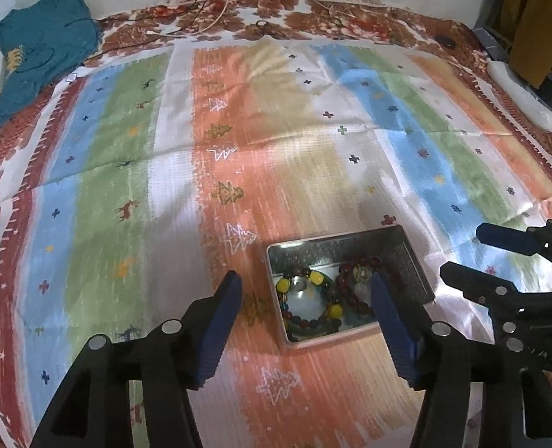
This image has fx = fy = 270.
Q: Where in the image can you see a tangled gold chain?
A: tangled gold chain not visible
Q: Distance from the metal tin @ [406, 267] to the spot at pixel [482, 75]? Write numbers in words.
A: one hundred five centimetres
Q: Give the pixel coordinates of the striped cloth.
A: [134, 149]
